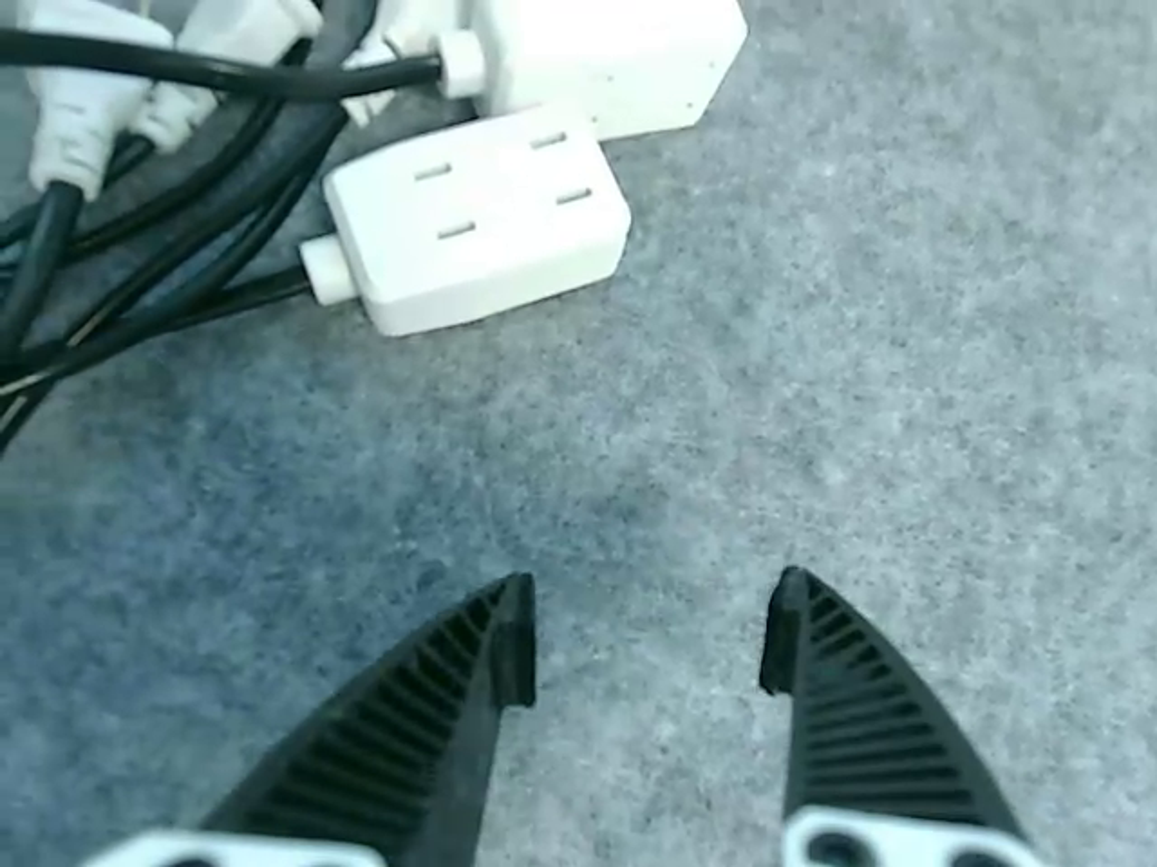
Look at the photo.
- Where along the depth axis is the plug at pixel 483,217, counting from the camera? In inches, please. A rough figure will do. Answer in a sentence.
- The distance from the camera to the plug at pixel 483,217 is 6 in.
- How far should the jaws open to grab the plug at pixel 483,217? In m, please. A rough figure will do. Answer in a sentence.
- From the image, the width of the plug at pixel 483,217 is estimated at 0.03 m.
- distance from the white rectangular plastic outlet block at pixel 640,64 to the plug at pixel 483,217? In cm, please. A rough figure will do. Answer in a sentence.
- The Euclidean distance from the white rectangular plastic outlet block at pixel 640,64 to the plug at pixel 483,217 measures 5 cm.
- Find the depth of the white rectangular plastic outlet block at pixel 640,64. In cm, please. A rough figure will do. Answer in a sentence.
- Measured from the camera, the white rectangular plastic outlet block at pixel 640,64 is 16 cm away.
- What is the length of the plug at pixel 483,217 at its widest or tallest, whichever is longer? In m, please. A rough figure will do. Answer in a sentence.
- The longest measurement of the plug at pixel 483,217 is around 0.06 m.
